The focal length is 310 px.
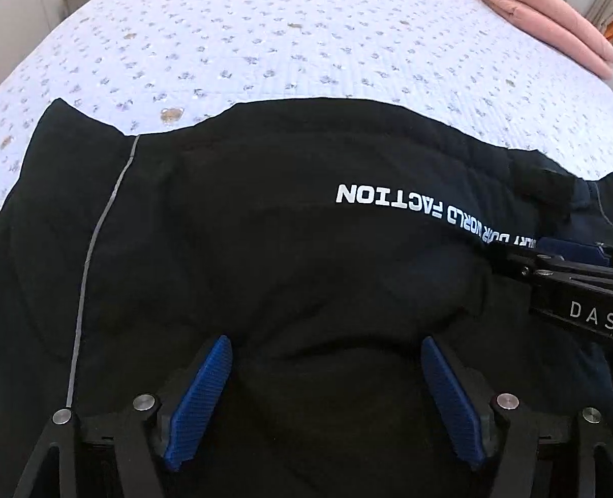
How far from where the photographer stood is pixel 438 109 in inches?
12.84

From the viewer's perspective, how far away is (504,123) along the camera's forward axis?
1.142ft

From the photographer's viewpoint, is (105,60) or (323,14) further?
(323,14)

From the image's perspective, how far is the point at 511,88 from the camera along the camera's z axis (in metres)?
0.41

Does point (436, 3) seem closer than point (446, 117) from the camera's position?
No

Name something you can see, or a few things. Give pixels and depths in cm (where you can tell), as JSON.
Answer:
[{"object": "folded pink blanket", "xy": [539, 4]}, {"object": "bed", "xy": [284, 25], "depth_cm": 38.2}, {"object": "large black garment", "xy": [284, 233]}]

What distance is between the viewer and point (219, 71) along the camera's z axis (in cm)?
31.2

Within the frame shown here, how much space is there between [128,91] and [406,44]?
40.5cm

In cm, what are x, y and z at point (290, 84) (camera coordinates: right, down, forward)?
(-1.9, -18.0, 31.0)

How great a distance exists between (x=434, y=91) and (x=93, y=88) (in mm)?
439

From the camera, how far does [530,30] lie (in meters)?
0.64

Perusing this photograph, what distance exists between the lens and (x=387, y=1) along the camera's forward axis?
501 mm

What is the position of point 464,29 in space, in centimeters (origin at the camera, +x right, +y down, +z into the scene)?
(33.8, -49.1, 50.3)

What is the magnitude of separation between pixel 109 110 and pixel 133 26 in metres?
0.26

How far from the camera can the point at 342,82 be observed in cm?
32.2

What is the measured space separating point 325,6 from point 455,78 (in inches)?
10.60

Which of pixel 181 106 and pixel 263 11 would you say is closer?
pixel 181 106

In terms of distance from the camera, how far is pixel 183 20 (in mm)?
381
